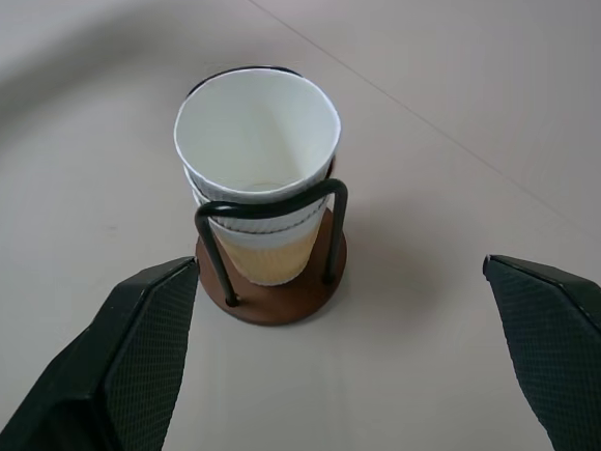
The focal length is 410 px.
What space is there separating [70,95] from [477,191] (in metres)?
0.37

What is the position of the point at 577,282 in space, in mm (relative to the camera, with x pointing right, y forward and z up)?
(52, 77, -11)

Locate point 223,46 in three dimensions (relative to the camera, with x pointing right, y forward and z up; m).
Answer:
(-0.078, 0.410, 0.180)

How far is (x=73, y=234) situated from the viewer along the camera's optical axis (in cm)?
30.3

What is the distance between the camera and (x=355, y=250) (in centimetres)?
29.8

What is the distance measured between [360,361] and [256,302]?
77mm

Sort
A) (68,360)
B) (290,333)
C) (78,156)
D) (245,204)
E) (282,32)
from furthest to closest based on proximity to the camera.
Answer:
(282,32) > (78,156) > (290,333) > (245,204) > (68,360)

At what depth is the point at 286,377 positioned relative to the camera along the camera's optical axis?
0.26 meters

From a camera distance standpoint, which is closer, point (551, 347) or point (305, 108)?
point (551, 347)

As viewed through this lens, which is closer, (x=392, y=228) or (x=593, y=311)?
(x=593, y=311)

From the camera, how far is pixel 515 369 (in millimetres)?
89

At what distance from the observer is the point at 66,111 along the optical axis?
0.36 m

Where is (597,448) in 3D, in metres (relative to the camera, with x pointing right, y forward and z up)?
(0.048, 0.065, -0.036)

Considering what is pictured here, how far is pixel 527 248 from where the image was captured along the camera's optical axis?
1.011ft

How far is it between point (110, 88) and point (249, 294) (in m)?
0.25

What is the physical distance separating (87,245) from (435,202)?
0.27 meters

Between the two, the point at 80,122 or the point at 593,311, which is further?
the point at 80,122

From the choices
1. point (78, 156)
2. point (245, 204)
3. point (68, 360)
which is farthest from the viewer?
point (78, 156)

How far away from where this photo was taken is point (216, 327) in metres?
0.27

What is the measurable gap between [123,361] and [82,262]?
0.27m

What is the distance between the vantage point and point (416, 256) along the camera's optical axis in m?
0.30

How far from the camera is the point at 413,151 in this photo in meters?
0.35

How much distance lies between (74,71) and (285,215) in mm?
329
